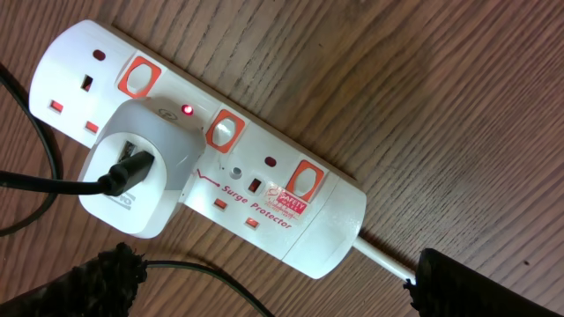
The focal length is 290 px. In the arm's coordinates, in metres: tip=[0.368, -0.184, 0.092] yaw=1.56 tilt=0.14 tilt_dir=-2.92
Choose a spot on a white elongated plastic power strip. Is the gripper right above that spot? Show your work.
White elongated plastic power strip: pixel (220, 167)
Where the gripper would land: (284, 181)
Gap right in the picture ≈ -0.037 m
Gap up in the picture ≈ 0.008 m
Picture right, in the arm's axes = (cos(yaw), sin(yaw)) = (cos(1.56), sin(1.56)) = (0.011, 1.000)
Picture up, in the arm's axes = (-sin(yaw), cos(yaw)) = (-1.000, 0.011)
Move = gap right · picture right + gap up · picture up = -0.037 · (0.011, 1.000) + 0.008 · (-1.000, 0.011) = (-0.008, -0.037) m
Target = tip + move = (0.368, -0.184) + (-0.008, -0.037) = (0.360, -0.221) m
Distance to move = √((-0.008)² + (-0.037)²) = 0.038 m
Lined up (within 0.02 m)? 0.038 ≥ 0.02, so no
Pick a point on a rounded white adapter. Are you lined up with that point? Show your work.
Rounded white adapter: pixel (150, 209)
Where the gripper would land: (284, 181)
Gap right in the picture ≈ -0.064 m
Gap up in the picture ≈ -0.004 m
Picture right, in the arm's axes = (cos(yaw), sin(yaw)) = (cos(1.56), sin(1.56)) = (0.011, 1.000)
Picture up, in the arm's axes = (-sin(yaw), cos(yaw)) = (-1.000, 0.011)
Move = gap right · picture right + gap up · picture up = -0.064 · (0.011, 1.000) + (-0.004) · (-1.000, 0.011) = (0.003, -0.064) m
Target = tip + move = (0.368, -0.184) + (0.003, -0.064) = (0.371, -0.248) m
Distance to move = √(0.003² + (-0.064)²) = 0.064 m
Lined up (within 0.02 m)? 0.064 ≥ 0.02, so no
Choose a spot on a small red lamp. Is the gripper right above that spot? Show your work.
Small red lamp: pixel (188, 110)
Where the gripper would land: (284, 181)
Gap right in the picture ≈ -0.053 m
Gap up in the picture ≈ 0.039 m
Picture right, in the arm's axes = (cos(yaw), sin(yaw)) = (cos(1.56), sin(1.56)) = (0.011, 1.000)
Picture up, in the arm's axes = (-sin(yaw), cos(yaw)) = (-1.000, 0.011)
Move = gap right · picture right + gap up · picture up = -0.053 · (0.011, 1.000) + 0.039 · (-1.000, 0.011) = (-0.040, -0.053) m
Target = tip + move = (0.368, -0.184) + (-0.040, -0.053) = (0.328, -0.237) m
Distance to move = √((-0.040)² + (-0.053)²) = 0.066 m
Lined up (within 0.02 m)? 0.066 ≥ 0.02, so no
